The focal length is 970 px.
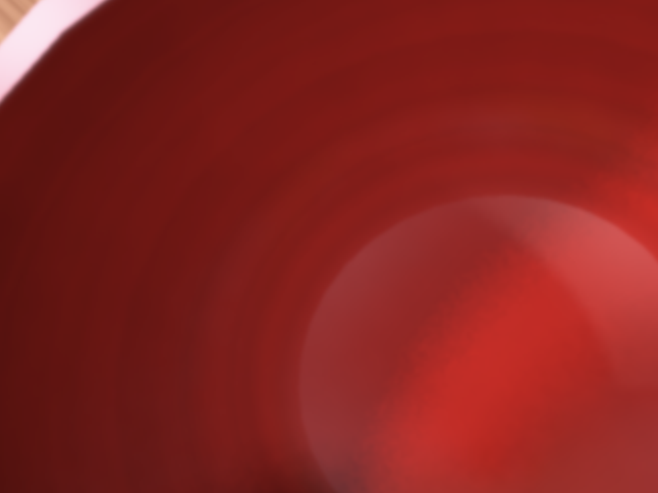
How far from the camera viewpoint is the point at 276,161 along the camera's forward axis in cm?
12.3

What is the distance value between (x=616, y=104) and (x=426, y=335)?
0.134 feet

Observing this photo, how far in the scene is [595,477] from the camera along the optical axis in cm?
13.8

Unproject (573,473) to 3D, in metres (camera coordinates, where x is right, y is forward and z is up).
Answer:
(0.036, 0.139, -0.033)

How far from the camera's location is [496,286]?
13.2cm

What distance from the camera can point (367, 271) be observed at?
0.133 meters

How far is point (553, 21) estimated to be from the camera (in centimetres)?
10.9

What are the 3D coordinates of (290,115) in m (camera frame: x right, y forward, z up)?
(-0.005, 0.118, 0.016)

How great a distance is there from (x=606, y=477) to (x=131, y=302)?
72 millimetres

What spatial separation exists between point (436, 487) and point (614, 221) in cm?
4.7

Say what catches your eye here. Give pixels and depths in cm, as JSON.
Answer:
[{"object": "bowl", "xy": [485, 286], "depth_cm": 13.2}]

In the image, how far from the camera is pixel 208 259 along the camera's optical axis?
0.129 m

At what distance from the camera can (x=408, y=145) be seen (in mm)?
127

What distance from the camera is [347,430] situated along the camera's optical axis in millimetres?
140
